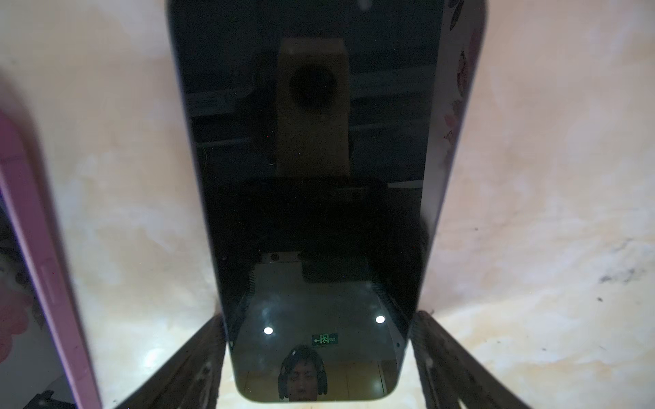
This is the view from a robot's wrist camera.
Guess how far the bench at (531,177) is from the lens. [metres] The depth is 0.076 m.
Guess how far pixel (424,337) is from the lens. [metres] The depth is 0.088 m.
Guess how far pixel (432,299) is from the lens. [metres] The depth is 0.094 m.
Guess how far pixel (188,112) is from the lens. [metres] The depth is 0.064 m.
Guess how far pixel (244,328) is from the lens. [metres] The depth is 0.089 m.
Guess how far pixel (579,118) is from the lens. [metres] The depth is 0.070 m.
